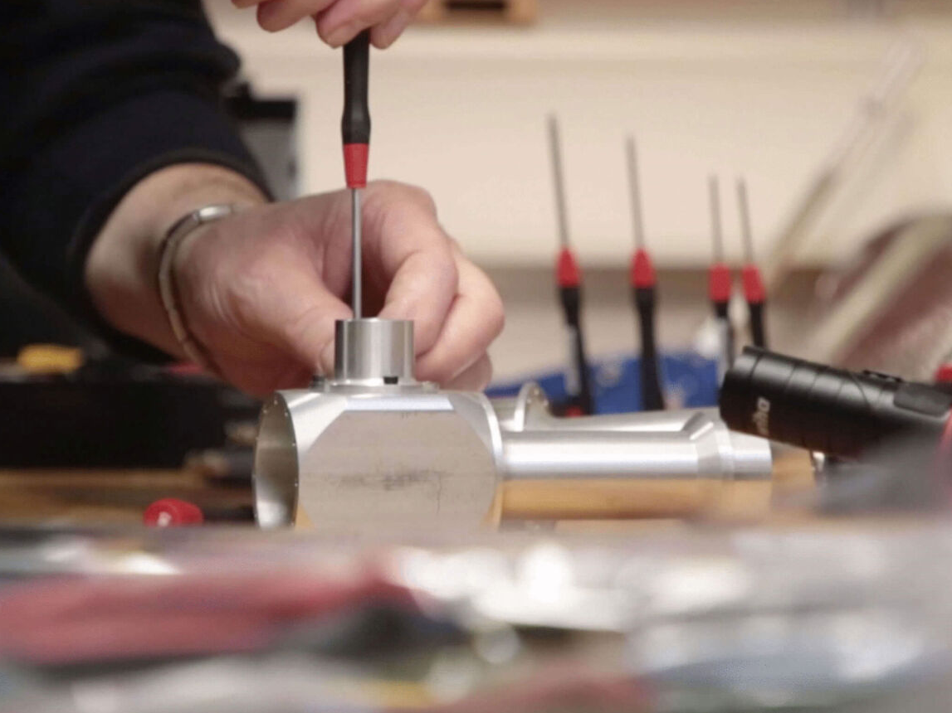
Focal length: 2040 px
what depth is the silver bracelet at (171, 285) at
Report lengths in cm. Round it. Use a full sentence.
Relative to the camera, the silver bracelet at (171, 285) sits at a depth of 86 centimetres.
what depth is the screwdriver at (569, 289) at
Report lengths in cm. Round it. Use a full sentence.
Relative to the camera, the screwdriver at (569, 289) sits at a depth of 96 centimetres.
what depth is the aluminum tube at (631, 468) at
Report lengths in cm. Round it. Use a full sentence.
Relative to the camera, the aluminum tube at (631, 468) sits at a depth of 65 centimetres.
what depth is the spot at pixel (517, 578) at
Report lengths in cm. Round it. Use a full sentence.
Relative to the camera, the spot at pixel (517, 578) sits at a depth of 43 centimetres.
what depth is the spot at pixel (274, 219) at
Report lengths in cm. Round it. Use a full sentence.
Relative to the camera, the spot at pixel (274, 219) sits at a depth of 81 centimetres.
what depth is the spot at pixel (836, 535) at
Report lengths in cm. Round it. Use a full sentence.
Relative to the camera, the spot at pixel (836, 535) sits at a depth of 43 centimetres.
